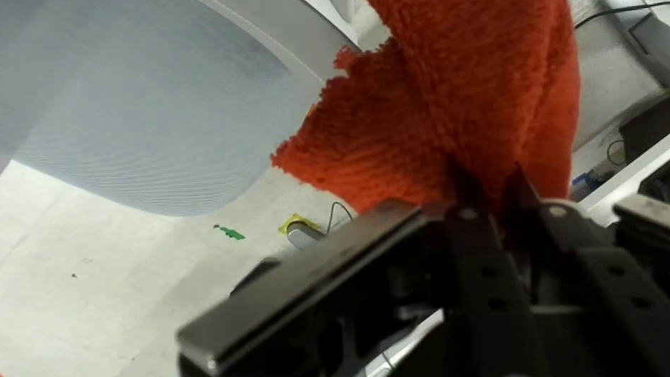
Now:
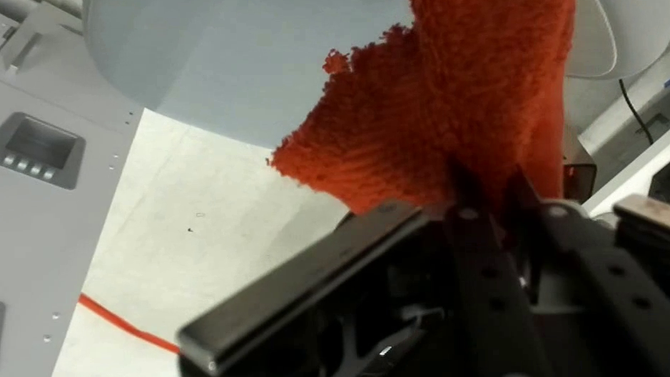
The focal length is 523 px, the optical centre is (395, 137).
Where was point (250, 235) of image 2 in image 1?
[140, 288]
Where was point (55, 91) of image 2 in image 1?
out of view
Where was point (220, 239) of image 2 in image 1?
[107, 289]
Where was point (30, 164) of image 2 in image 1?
out of view
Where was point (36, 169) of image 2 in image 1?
out of view
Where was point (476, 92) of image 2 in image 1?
moved
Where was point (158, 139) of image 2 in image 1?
[49, 178]
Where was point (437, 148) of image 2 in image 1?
moved
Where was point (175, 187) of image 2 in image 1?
[62, 229]
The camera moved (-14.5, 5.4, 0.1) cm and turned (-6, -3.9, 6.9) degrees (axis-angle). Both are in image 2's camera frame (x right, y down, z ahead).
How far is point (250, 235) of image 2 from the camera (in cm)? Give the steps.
Same point in image 1: (140, 288)
Lens distortion: small
With the camera's turn undone = (140, 288) rotated by (6, 3.9, -6.9) degrees = (204, 252)
Parallax in x = 204 - 250 = -46 px
Pixels from centre = 204 - 395 = -191 px
Depth = (focal length × move right - pixels from centre × move ahead) / parallax = (523 × (-14.5) - (-191) × 0.1) / (-46) = (-7583.5 - (-19.1)) / (-46) = -7564.4 / (-46) = 164.4 cm
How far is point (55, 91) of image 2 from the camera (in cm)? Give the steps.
Same point in image 1: out of view, so can't triangulate
Estimated depth ≈ 90.1 cm
